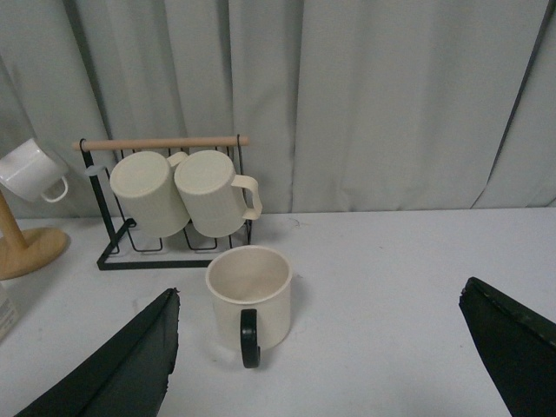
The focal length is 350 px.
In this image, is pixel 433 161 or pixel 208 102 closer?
pixel 208 102

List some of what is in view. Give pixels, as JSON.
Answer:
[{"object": "cup", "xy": [253, 296]}]

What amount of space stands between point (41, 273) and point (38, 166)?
159 millimetres

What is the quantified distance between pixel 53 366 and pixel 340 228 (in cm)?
43.4

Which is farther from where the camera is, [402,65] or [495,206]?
[495,206]

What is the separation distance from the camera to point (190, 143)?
469 mm

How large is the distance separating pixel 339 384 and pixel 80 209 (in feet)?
1.767

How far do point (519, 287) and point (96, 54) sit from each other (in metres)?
0.671

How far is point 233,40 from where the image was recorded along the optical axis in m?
0.443

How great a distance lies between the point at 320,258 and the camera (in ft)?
1.707

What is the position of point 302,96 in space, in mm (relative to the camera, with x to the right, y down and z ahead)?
(35, -166, 495)

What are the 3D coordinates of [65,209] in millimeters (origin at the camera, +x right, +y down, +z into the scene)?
(-389, -5, 628)

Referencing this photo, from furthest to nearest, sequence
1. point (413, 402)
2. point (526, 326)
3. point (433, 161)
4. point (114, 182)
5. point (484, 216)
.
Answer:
point (484, 216), point (433, 161), point (114, 182), point (413, 402), point (526, 326)

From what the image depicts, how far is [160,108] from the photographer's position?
0.510m

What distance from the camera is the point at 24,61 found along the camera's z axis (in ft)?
1.531

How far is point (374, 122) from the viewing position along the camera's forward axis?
525mm

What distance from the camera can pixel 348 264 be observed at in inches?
19.96

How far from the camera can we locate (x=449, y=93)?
50.1cm
